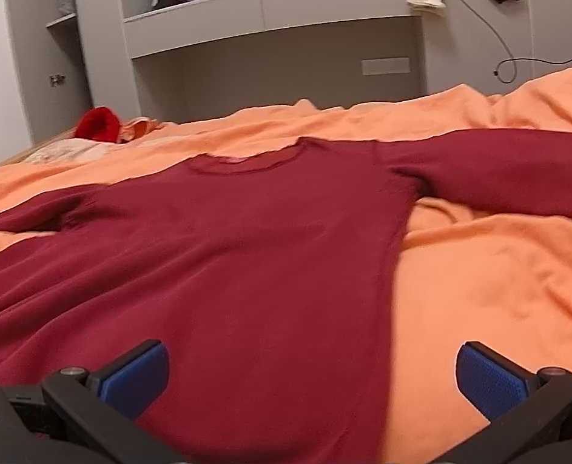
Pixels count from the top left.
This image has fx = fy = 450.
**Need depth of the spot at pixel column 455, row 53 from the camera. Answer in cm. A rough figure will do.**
The depth is 169 centimetres.

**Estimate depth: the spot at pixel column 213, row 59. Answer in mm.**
Close to 2459 millimetres.

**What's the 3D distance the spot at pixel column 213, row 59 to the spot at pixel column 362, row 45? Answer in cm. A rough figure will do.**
It's about 85 centimetres.

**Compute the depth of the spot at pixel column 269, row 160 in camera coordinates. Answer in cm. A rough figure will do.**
About 60 centimetres from the camera.

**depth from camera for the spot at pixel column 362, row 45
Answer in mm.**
2276 millimetres.

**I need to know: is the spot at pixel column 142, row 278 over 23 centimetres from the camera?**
yes

